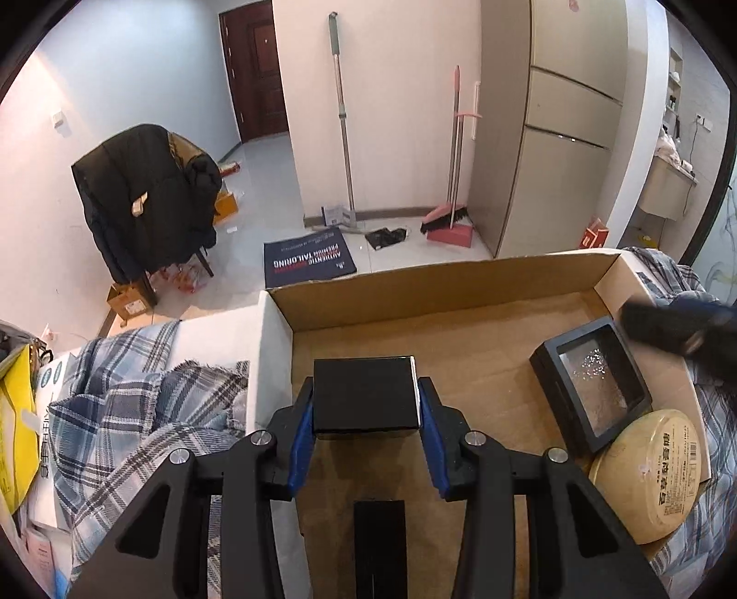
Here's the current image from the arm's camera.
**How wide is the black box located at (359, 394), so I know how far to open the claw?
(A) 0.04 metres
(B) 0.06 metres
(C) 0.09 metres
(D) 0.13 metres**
(A) 0.04 metres

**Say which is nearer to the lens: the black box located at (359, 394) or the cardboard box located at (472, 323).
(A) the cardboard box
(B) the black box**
(B) the black box

